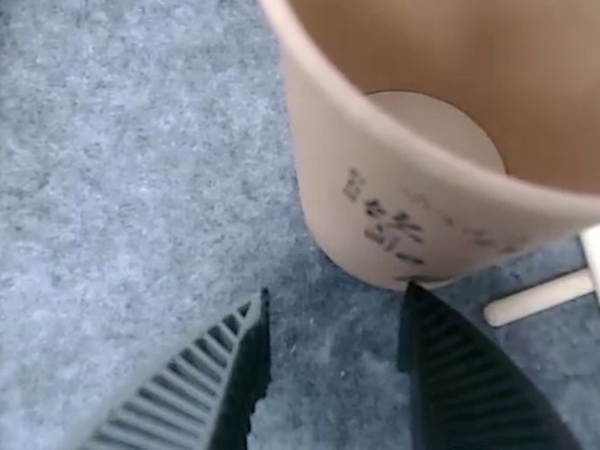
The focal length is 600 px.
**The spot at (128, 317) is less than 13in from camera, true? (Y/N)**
Y.

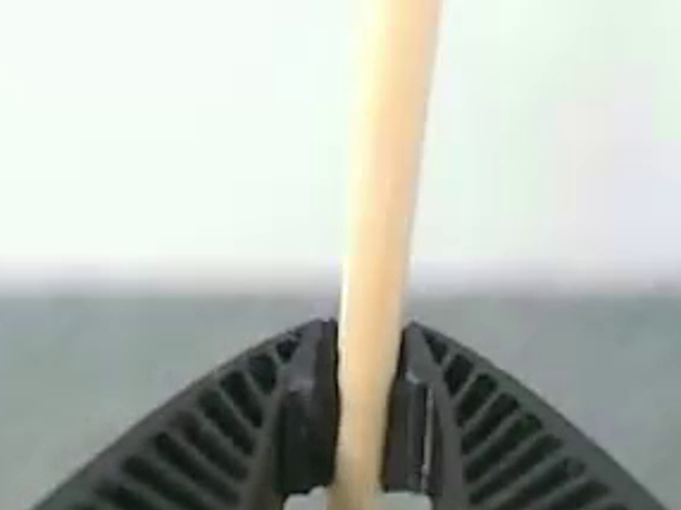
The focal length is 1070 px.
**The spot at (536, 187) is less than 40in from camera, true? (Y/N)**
Y.

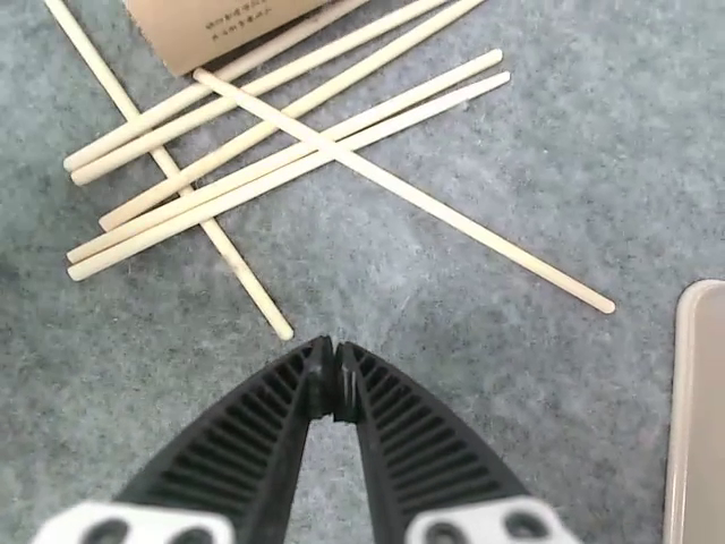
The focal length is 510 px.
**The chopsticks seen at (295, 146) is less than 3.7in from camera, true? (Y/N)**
N.

